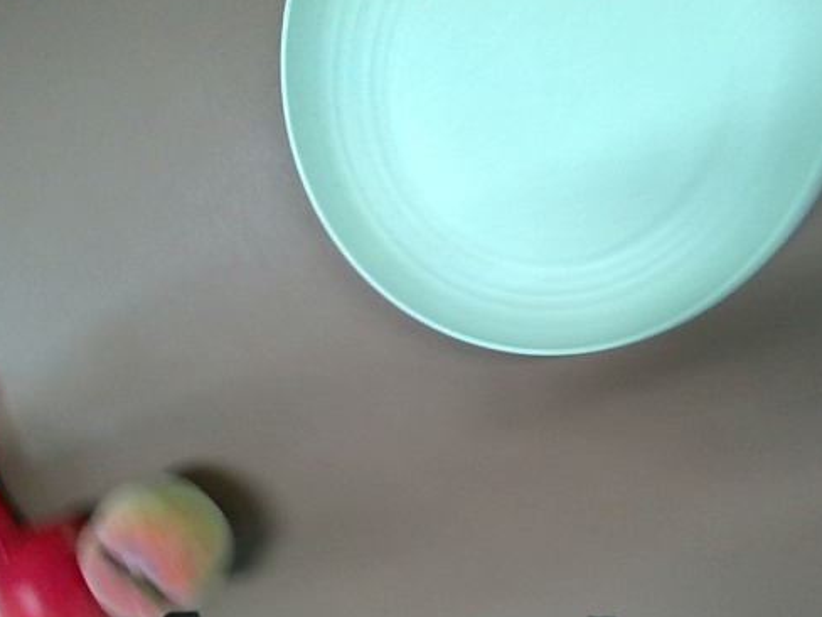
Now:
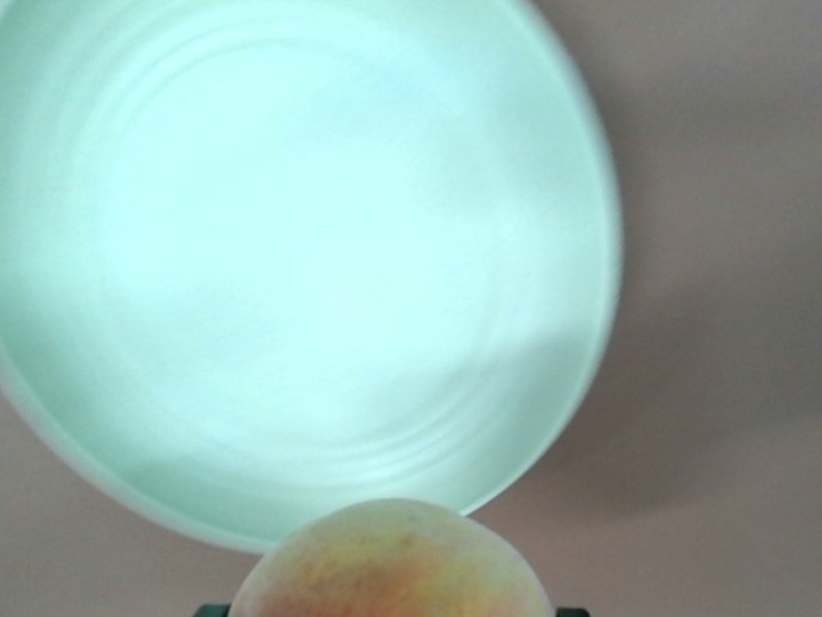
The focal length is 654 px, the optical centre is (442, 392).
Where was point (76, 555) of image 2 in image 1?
[343, 401]
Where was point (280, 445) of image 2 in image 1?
[531, 266]
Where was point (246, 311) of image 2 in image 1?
[502, 139]
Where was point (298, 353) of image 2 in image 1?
[548, 173]
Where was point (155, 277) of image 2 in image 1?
[424, 117]
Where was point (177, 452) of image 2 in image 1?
[442, 277]
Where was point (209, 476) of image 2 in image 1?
[470, 297]
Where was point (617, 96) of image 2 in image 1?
out of view
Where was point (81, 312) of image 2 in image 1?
[364, 155]
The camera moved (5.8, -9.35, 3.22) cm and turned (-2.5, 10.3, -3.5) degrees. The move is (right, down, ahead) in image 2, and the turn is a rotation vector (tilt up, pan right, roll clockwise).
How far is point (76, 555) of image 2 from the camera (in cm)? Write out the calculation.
In image 1: (343, 401)
Lens distortion: small
Without the rotation = (343, 401) rotated by (2.5, -10.3, 3.5) degrees = (218, 362)
Shift in y = 362 - 555 = -193 px
Pixels from centre = 362 - 392 = -30 px
Depth = (focal length × move down - pixels from centre × move ahead) / shift = (654 × (-9.35) - (-30) × 3.22) / (-193) = (-6114.9 - (-96.6)) / (-193) = -6018.3 / (-193) = 31.2 cm
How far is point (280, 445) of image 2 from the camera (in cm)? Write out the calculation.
In image 1: (531, 266)
Lens distortion: small
Without the rotation = (531, 266) rotated by (2.5, -10.3, 3.5) degrees = (422, 239)
Shift in y = 239 - 445 = -206 px
Pixels from centre = 239 - 392 = -153 px
Depth = (focal length × move down - pixels from centre × move ahead) / shift = (654 × (-9.35) - (-153) × 3.22) / (-206) = (-6114.9 - (-492.66)) / (-206) = -5622.24 / (-206) = 27.3 cm
